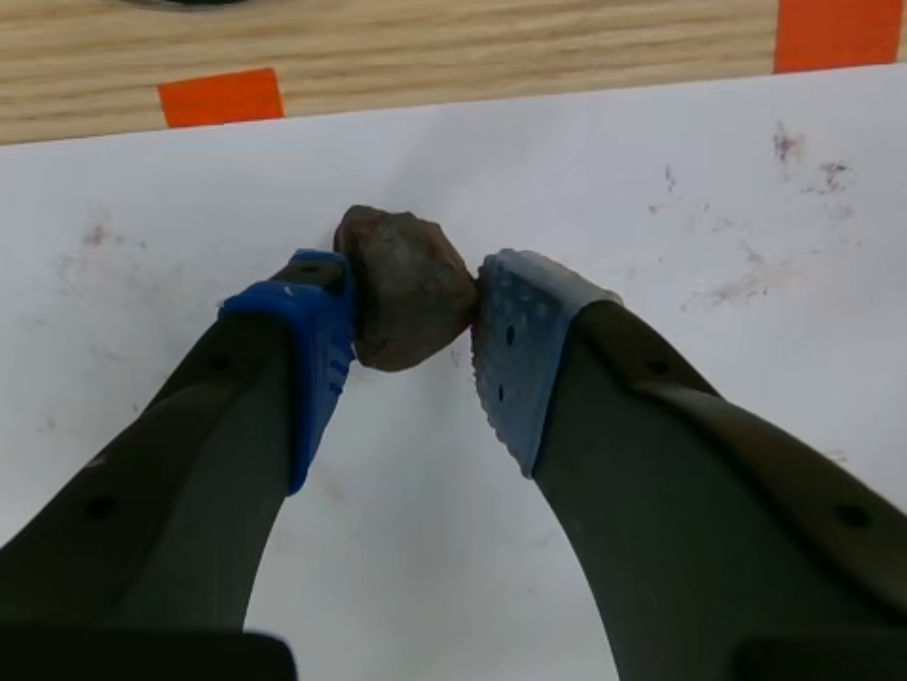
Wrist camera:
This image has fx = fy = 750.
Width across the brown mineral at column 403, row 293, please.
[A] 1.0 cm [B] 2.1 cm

B

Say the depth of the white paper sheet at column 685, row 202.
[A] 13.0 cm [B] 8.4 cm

A

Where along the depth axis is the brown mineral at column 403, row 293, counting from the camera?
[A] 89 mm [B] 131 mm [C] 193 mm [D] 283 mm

B

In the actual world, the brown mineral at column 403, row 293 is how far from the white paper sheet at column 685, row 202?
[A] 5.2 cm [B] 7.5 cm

A

